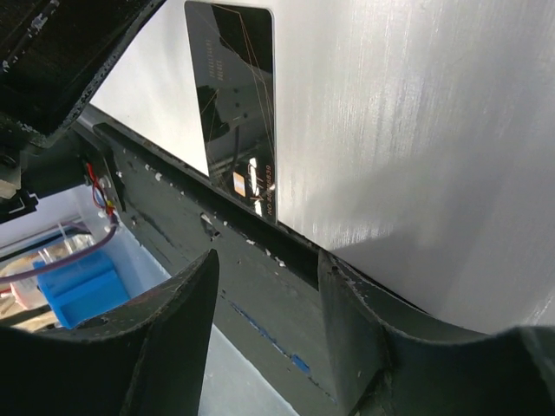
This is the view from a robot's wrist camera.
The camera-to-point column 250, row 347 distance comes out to 0.238 meters.
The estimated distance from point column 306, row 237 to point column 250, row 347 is 0.132 meters.
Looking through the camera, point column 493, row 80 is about 0.068 meters away.
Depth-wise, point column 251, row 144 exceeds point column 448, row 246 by 0.051 meters.
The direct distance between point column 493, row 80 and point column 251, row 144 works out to 0.092 meters.
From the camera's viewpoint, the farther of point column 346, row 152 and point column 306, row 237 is point column 306, row 237.
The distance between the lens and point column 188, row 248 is 0.253 meters.
